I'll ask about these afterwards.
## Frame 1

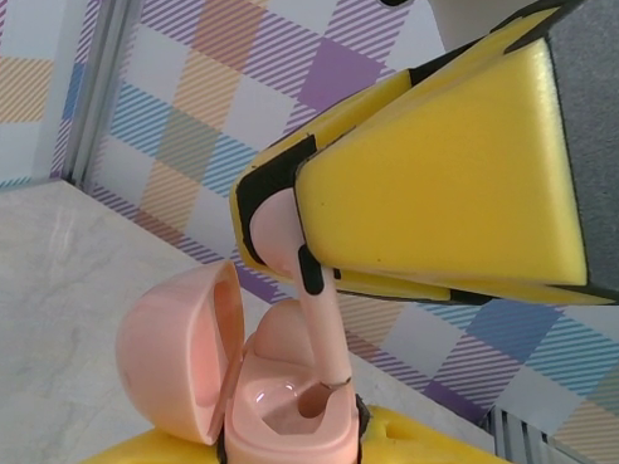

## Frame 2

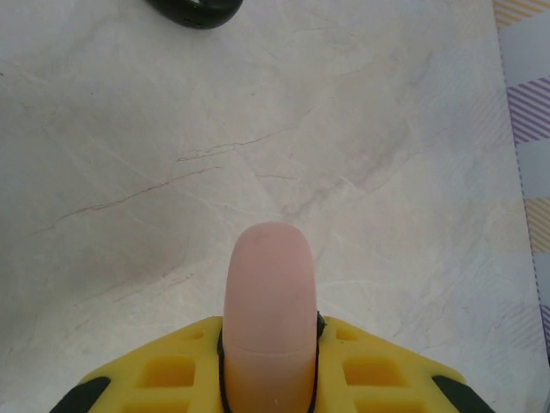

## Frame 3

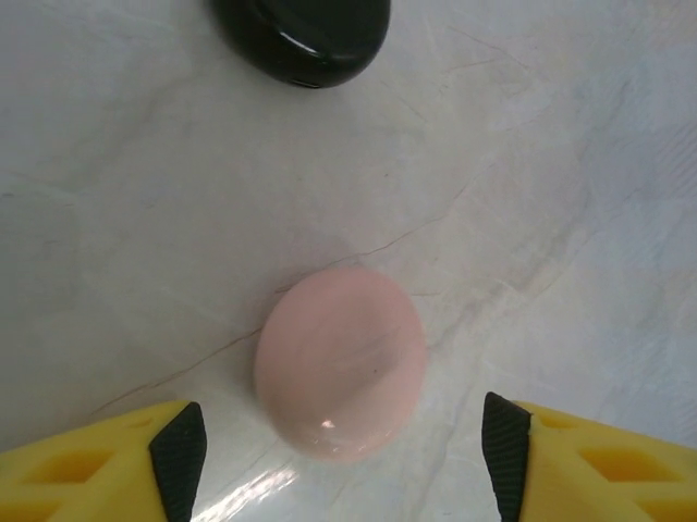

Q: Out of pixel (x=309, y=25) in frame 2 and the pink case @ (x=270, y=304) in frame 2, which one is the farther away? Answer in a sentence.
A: I think pixel (x=309, y=25) in frame 2.
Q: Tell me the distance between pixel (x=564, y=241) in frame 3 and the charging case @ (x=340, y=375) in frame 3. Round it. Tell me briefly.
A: roughly 16 cm
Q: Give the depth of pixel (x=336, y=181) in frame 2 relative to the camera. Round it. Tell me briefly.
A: Close to 20 cm.
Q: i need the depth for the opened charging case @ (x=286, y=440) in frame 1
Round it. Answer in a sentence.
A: Its depth is about 6 cm.
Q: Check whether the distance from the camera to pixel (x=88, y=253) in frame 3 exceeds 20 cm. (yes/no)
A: no
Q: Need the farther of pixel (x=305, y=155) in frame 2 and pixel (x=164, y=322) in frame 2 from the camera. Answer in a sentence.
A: Pixel (x=305, y=155) in frame 2 is further away.
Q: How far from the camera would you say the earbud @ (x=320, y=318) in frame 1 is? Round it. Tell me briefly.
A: 7 cm from the camera.
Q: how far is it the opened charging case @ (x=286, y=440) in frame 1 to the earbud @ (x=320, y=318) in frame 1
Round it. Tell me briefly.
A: About 2 cm, straight-line.
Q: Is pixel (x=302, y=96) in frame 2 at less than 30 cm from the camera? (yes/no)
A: yes
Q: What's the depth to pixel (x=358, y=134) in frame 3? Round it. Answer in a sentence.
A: It's about 13 cm away.
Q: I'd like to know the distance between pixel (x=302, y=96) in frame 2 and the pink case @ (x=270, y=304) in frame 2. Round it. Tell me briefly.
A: Looks like 14 cm.
